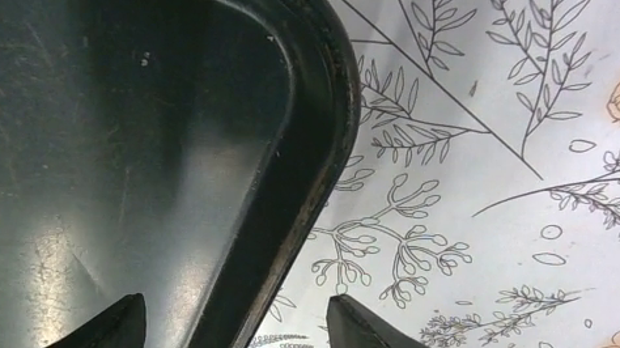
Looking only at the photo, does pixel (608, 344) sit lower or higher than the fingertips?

In the photo, pixel (608, 344) appears lower than the fingertips.

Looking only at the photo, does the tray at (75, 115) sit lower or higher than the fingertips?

The tray at (75, 115) is higher in the photo.

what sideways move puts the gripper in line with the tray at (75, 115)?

About 4.8 cm left.

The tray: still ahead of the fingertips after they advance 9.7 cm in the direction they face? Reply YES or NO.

NO

